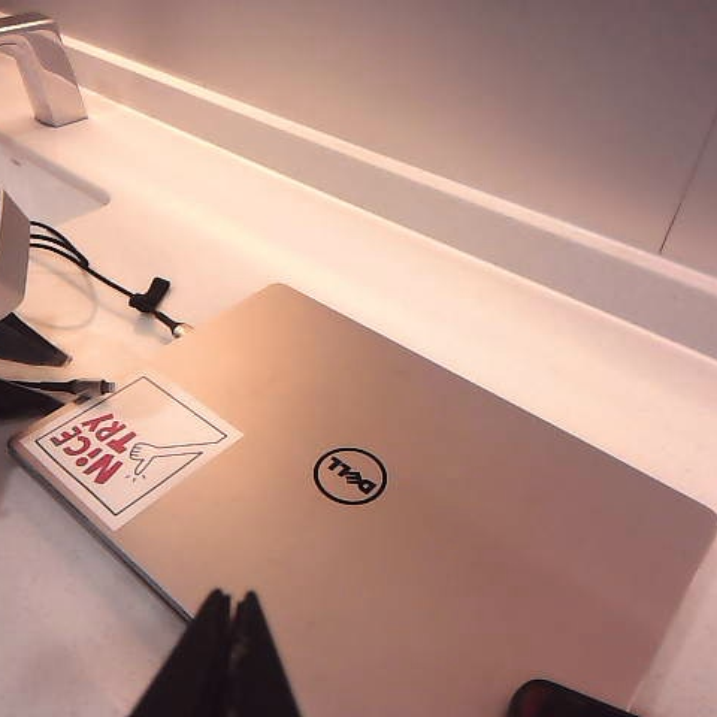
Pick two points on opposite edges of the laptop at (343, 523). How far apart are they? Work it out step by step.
Real size ~ 31.0 cm
Edges: (103, 397), (639, 680)
Size in the image = sqrt((639 - 103)**2 + (680 - 397)**2) = 606 px
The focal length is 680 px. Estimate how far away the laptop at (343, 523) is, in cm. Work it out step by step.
Depth = focal length * real size / size in the image = 680 * 31.0 / 606 = 34.8 cm
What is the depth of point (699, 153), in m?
0.445
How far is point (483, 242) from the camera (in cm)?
57.1
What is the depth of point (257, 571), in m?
0.323
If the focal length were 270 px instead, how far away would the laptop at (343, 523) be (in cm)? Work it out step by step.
Depth = focal length * real size / size in the image = 270 * 31.0 / 606 = 13.8 cm
